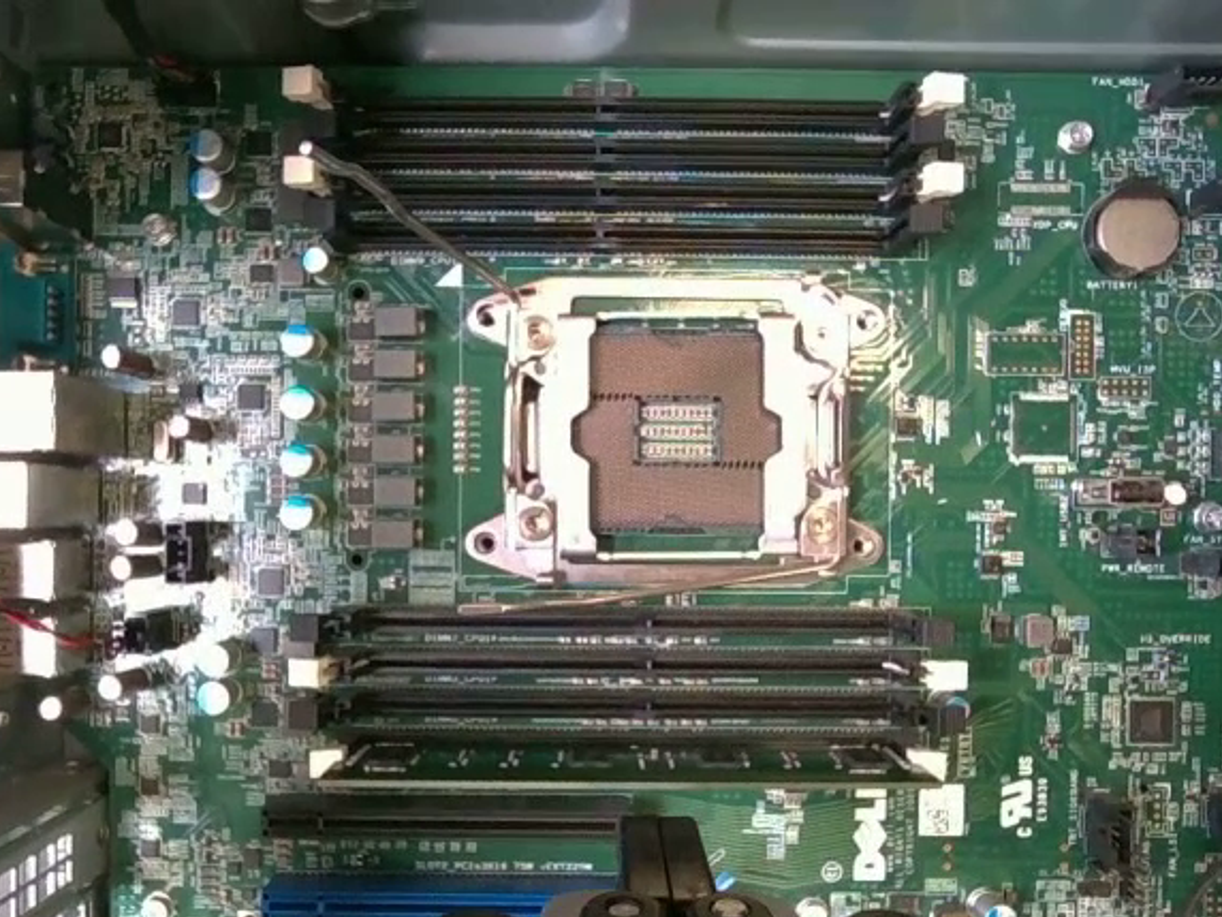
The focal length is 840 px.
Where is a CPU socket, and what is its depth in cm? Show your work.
Pixel: (678, 405)
Opposite edges: (506, 429), (845, 433)
Size in pixels = √((845 − 506)² + (433 − 429)²) = 339 px
Actual size ≈ 8.3 cm
Depth = focal length × actual size ÷ size in pixels = 840 × 8.3 ÷ 339 = 20.6 cm
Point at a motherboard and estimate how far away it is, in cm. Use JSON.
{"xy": [789, 511], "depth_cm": 20.5}
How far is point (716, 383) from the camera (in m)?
0.208
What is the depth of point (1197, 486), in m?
0.211
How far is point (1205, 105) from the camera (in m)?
0.209
